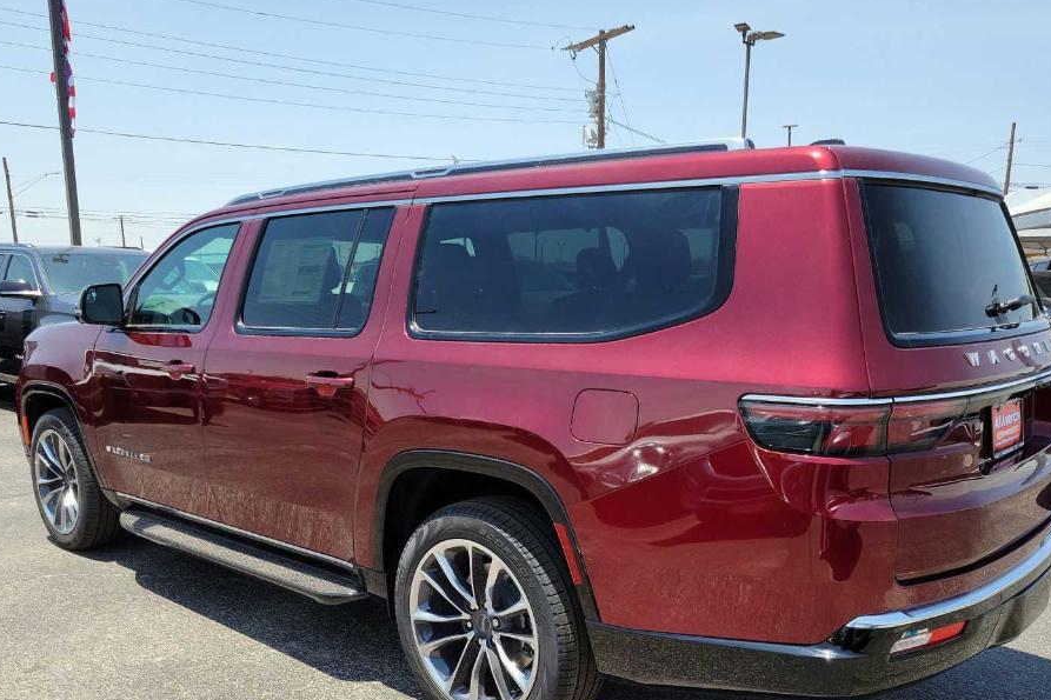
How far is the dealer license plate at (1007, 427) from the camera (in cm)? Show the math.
Edge pixels: (1007, 400), (1007, 453)
Actual span ≈ 15.7 cm
Span in pixels = 453 - 400 = 53 px
Focal length ≈ 930 px
Depth = focal length * actual span / span in pixels = 930 * 15.7 / 53 = 275.5 cm
